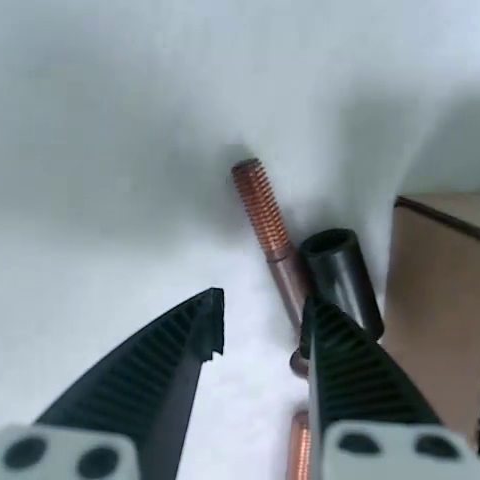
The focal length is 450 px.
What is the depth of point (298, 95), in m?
0.142
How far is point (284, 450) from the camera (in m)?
0.185
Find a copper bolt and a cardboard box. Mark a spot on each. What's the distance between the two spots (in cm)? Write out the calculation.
Copper bolt: at (299, 435), depth ≈ 17.9 cm
Cardboard box: at (475, 297), depth ≈ 13.0 cm
Offset in the image plane ≈ 7.6 cm
Depth offset = 17.9 − 13.0 = 4.9 cm
Total distance = √(offset in the image plane² + depth offset²) = √(7.6² + 4.9²) = 9.0 cm
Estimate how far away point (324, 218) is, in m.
0.157
